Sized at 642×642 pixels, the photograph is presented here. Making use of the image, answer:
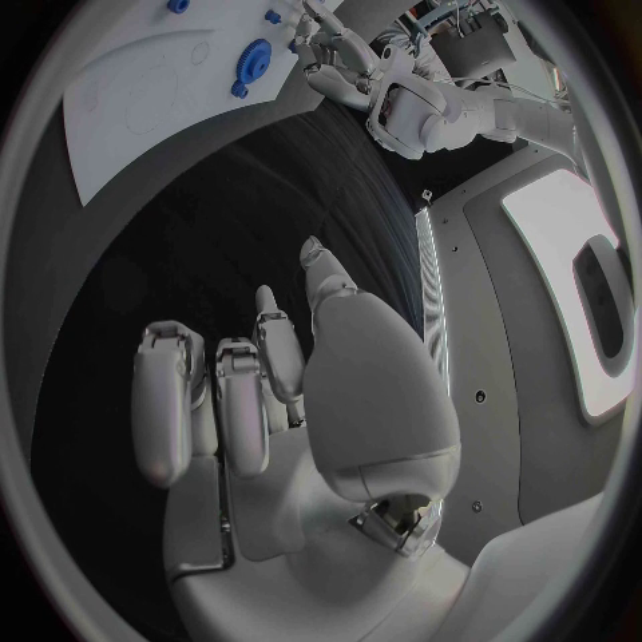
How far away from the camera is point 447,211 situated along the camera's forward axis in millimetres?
2052

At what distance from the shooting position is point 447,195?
2195 millimetres

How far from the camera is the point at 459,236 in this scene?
1683 millimetres

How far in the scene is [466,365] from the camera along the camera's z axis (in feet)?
3.62

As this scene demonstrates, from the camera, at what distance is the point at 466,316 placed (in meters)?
1.26

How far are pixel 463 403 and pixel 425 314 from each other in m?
0.79

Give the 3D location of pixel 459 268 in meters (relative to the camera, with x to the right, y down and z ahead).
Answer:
(1.516, -0.440, 1.521)

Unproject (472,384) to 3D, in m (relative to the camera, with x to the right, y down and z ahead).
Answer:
(1.164, 0.381, 1.006)

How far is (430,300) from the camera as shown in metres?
1.64

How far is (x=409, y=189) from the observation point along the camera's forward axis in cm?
245.4

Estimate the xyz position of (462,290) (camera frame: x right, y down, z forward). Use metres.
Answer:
(1.409, -0.227, 1.395)

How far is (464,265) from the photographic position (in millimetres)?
1475

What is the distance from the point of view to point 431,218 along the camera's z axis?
2.30m

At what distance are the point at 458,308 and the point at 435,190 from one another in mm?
1993

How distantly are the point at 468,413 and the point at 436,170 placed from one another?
9.169 feet

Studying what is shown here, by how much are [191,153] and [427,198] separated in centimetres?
339.7
